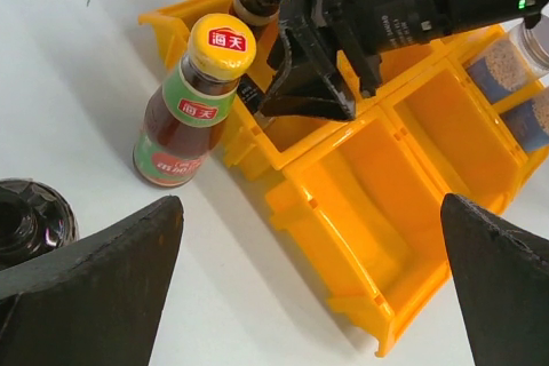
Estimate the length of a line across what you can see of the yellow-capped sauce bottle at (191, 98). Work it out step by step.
Physical span ~ 4.1 cm
Opposite edges: (161, 86), (226, 114)
Apparent span = sqrt((226 - 161)**2 + (114 - 86)**2) = 71 px
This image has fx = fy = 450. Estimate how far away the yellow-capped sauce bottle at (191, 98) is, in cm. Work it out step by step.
Distance = focal length * physical span / apparent span = 450 * 4.1 / 71 = 26.0 cm
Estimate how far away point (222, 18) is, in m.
0.226
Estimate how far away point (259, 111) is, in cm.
35.5
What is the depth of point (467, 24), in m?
0.264
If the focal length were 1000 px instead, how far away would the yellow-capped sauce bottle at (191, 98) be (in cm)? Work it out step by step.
Distance = focal length * physical span / apparent span = 1000 * 4.1 / 71 = 57.7 cm
